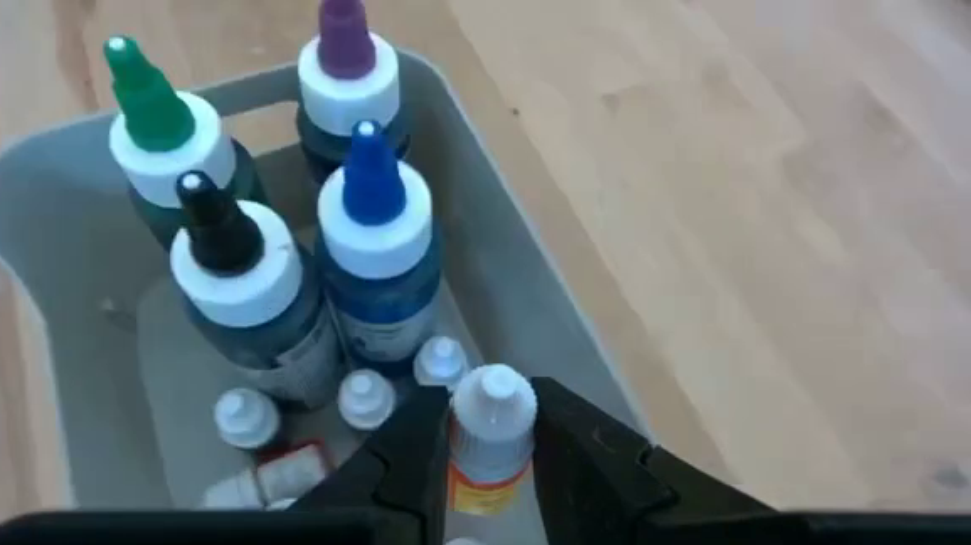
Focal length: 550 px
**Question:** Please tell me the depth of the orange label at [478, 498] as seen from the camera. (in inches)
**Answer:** about 4.2 inches

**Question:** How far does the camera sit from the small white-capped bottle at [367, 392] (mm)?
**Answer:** about 161 millimeters

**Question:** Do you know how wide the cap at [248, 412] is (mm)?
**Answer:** about 19 millimeters

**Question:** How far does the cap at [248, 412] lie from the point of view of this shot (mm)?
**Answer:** about 159 millimeters

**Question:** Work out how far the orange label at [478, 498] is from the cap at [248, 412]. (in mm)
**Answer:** about 83 millimeters

